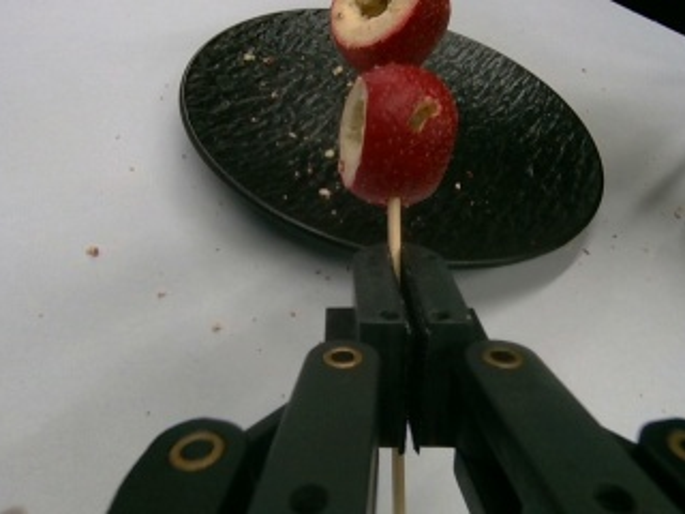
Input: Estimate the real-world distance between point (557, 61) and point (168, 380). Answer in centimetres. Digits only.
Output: 36.0
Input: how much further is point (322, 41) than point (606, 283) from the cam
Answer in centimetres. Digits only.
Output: 6.8
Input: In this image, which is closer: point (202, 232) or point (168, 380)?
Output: point (168, 380)
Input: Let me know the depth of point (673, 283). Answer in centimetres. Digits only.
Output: 21.5
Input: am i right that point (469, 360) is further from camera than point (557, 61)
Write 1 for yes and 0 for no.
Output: 0
